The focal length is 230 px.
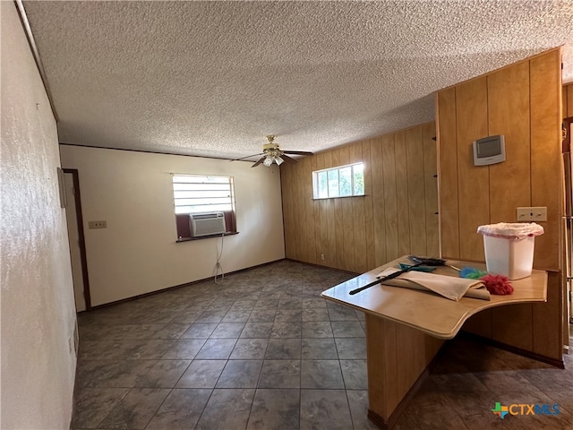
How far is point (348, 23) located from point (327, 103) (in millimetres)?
1006

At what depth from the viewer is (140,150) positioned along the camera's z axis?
3545 mm

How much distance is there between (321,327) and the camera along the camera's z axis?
2434 millimetres

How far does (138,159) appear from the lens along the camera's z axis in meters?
3.54

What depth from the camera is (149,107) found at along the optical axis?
2131 mm

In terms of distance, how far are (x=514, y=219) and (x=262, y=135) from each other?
2.76 meters

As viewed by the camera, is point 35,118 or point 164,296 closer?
point 35,118

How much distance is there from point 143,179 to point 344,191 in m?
3.39

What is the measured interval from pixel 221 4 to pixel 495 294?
2.03 metres

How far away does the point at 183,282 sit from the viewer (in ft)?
13.0

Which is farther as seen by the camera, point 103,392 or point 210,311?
point 210,311

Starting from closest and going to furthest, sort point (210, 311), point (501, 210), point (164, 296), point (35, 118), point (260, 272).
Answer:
point (35, 118) < point (501, 210) < point (210, 311) < point (164, 296) < point (260, 272)

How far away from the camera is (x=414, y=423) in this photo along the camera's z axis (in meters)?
1.34

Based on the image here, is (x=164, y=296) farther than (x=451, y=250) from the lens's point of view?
Yes

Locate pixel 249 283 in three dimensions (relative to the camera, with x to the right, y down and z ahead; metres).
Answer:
(-0.66, 1.22, 4.00)

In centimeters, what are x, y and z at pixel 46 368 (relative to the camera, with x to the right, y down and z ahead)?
(-107, 69, 101)

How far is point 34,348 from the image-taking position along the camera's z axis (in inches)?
35.1

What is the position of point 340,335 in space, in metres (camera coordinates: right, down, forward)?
(0.54, 1.21, 2.27)

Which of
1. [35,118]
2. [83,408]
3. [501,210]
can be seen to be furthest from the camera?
[501,210]

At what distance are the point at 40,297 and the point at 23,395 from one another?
469 millimetres

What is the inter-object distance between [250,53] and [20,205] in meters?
1.40

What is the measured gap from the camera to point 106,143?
10.2ft

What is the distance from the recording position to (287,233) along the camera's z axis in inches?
211
